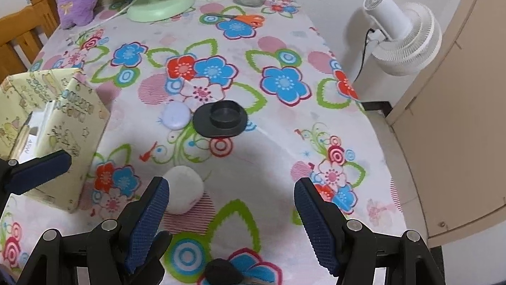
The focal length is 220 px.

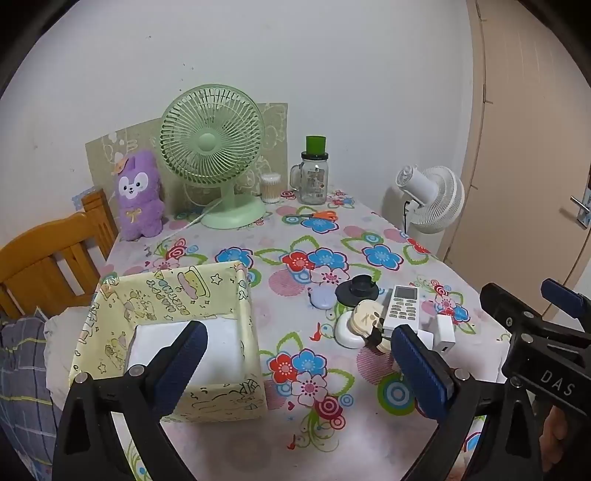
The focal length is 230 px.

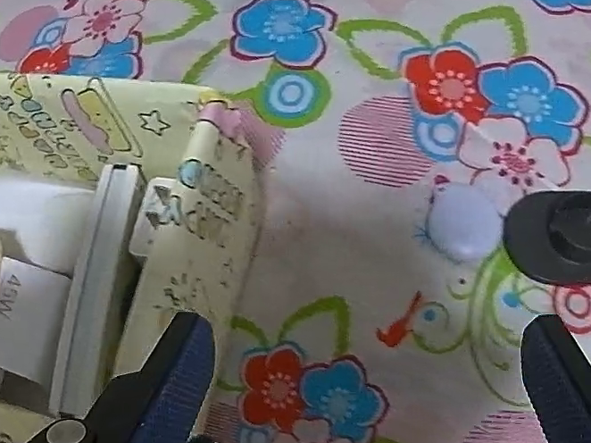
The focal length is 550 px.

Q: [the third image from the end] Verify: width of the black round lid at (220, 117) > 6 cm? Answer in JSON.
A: {"value": false}
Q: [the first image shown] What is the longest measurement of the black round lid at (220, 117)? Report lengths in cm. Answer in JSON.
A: {"value_cm": 7.3}
